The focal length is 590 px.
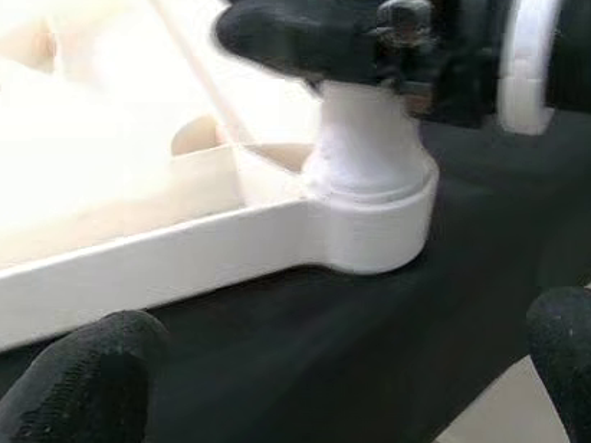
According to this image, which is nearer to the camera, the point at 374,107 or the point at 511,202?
the point at 374,107

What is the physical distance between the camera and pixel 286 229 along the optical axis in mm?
247

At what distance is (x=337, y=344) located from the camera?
233 mm

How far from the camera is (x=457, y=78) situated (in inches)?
7.10

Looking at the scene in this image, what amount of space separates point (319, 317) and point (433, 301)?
55 mm

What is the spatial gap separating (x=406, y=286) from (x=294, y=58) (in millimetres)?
110

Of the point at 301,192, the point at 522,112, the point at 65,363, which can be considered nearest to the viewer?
the point at 65,363

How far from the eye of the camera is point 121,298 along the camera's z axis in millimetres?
230

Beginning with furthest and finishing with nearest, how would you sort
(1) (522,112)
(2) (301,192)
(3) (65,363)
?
(2) (301,192), (1) (522,112), (3) (65,363)

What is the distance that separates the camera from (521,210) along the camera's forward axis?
11.65 inches

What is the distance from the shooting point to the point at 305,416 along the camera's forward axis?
224 millimetres

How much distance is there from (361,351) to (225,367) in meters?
0.057

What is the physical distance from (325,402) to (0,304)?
127 mm

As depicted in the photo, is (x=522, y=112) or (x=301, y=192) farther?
(x=301, y=192)

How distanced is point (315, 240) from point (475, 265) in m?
0.080

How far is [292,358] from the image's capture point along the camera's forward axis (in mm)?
226

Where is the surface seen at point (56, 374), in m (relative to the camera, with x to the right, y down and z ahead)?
(-0.030, 0.019, 0.073)

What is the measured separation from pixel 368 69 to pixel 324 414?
0.436 ft

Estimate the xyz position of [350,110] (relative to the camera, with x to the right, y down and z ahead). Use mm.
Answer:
(20, -40, 214)

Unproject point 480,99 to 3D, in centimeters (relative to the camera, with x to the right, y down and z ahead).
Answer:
(5.7, -3.7, 18.2)

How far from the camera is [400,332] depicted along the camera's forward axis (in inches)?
9.86

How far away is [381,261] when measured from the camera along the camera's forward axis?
0.833 feet
